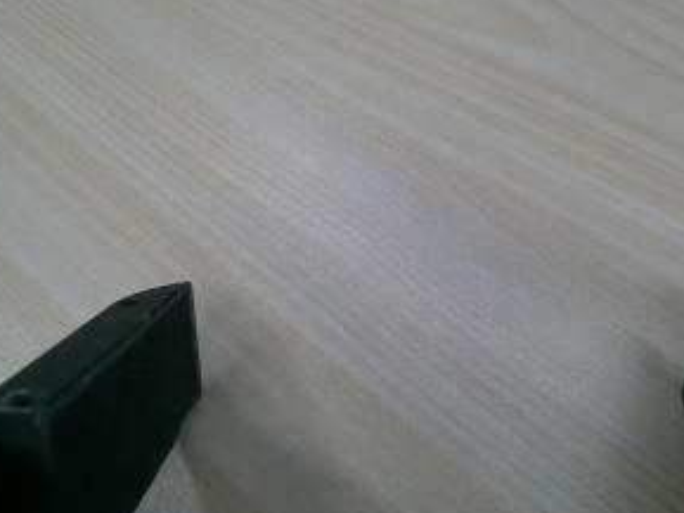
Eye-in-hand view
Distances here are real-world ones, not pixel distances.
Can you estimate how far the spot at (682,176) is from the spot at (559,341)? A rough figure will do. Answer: Taking depth into account, the spot at (559,341) and the spot at (682,176) are 5 cm apart.
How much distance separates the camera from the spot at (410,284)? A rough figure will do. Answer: The estimated depth of the spot at (410,284) from the camera is 11 cm.
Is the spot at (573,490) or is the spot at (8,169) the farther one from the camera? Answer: Comparing how far the spot at (573,490) and the spot at (8,169) are from the camera, the farther is the spot at (8,169).
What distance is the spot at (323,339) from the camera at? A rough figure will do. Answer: The range from the camera to the spot at (323,339) is 10 cm.
